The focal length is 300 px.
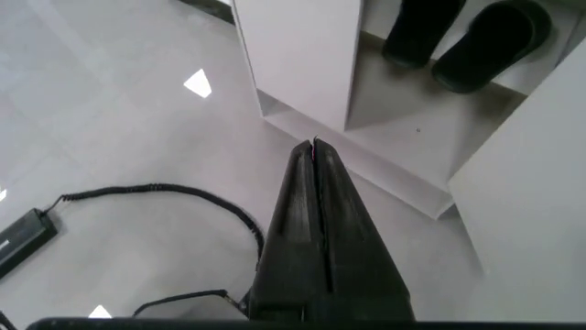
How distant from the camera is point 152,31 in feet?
3.874

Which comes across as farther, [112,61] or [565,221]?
[112,61]

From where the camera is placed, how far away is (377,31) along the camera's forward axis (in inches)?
22.11

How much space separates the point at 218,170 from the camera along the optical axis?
87.4 cm

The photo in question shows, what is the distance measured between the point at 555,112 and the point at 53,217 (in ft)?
3.694

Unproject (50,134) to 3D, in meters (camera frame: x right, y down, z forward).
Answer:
(-0.792, -0.097, 0.972)

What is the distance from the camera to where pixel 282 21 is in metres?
0.563

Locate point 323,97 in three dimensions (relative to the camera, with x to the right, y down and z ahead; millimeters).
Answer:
(73, -152, 685)

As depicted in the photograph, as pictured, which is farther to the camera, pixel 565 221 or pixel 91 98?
pixel 91 98

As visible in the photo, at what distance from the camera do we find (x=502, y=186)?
453 millimetres

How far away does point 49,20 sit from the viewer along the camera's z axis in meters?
1.234

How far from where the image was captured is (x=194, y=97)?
100.9 cm

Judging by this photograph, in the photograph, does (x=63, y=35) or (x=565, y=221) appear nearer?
(x=565, y=221)

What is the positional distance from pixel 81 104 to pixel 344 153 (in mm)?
911

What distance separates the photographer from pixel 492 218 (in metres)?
0.486

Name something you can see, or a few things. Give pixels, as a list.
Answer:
- black cable (165, 188)

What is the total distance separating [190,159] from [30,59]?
841 mm

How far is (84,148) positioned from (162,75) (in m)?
0.356
